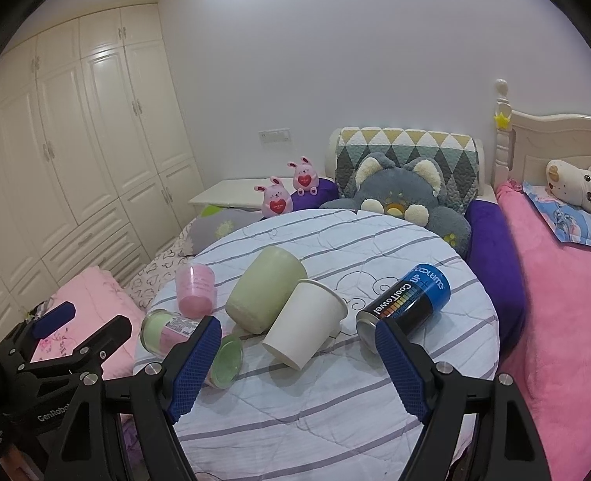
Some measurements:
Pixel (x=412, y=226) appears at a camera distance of 1.5 ft.
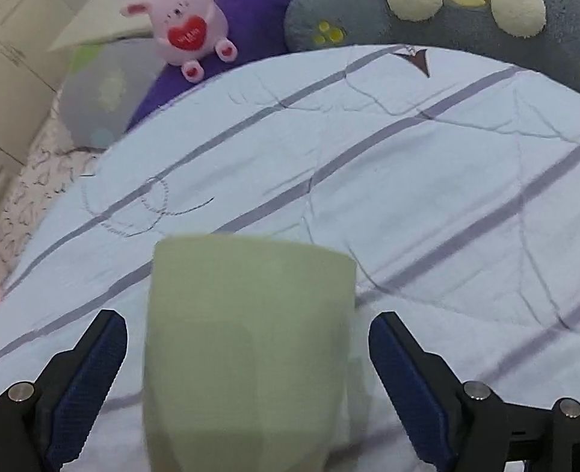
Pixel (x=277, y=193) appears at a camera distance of 0.7 ft.
